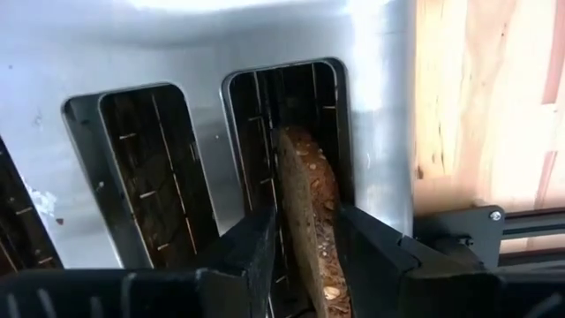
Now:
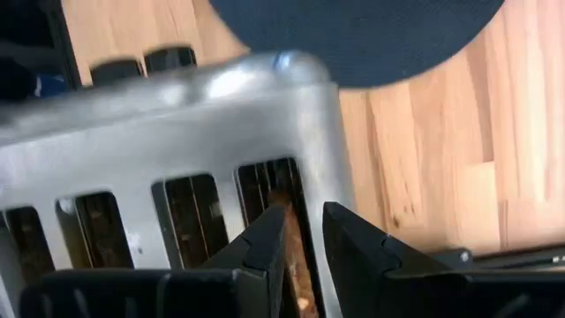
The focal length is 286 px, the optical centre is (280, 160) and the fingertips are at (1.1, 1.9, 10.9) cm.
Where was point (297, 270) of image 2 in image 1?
[328, 249]
